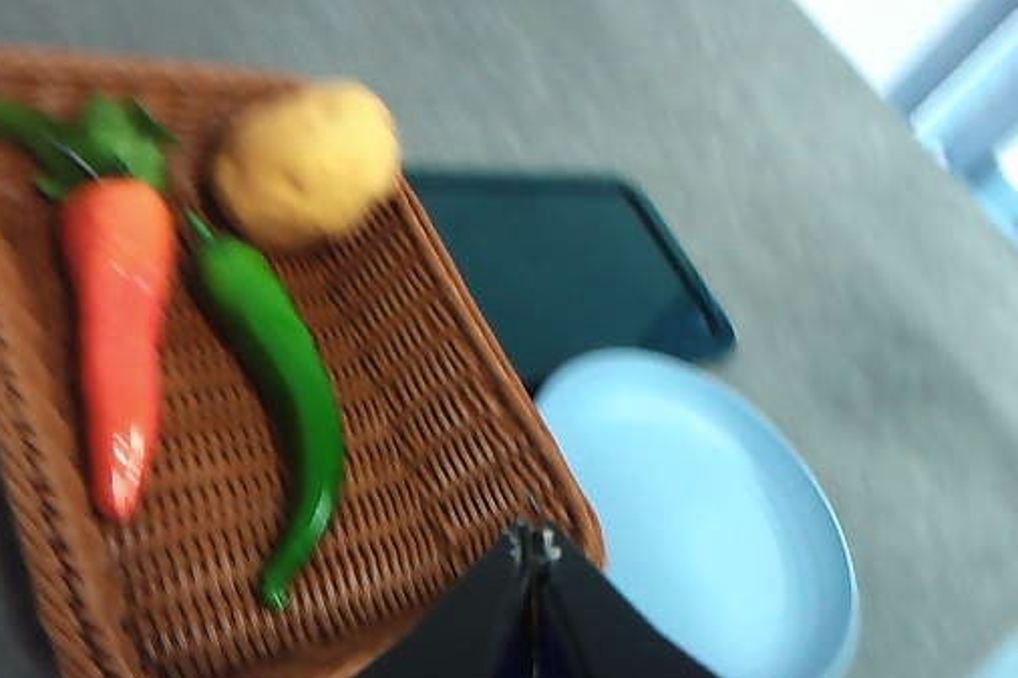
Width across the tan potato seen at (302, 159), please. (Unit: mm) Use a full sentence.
The tan potato seen at (302, 159) measures 85 millimeters across.
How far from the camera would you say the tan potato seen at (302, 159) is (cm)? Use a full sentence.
In camera coordinates, the tan potato seen at (302, 159) has a depth of 39.0 centimeters.
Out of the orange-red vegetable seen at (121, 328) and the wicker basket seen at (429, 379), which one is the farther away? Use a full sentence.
Of the orange-red vegetable seen at (121, 328) and the wicker basket seen at (429, 379), the one farther from the camera is the wicker basket.
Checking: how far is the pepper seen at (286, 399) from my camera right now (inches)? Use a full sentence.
Measured from the camera, the pepper seen at (286, 399) is 14.4 inches away.
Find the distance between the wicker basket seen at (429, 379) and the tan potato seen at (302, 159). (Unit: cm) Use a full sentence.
The distance of the wicker basket seen at (429, 379) from the tan potato seen at (302, 159) is about 10.8 centimeters.
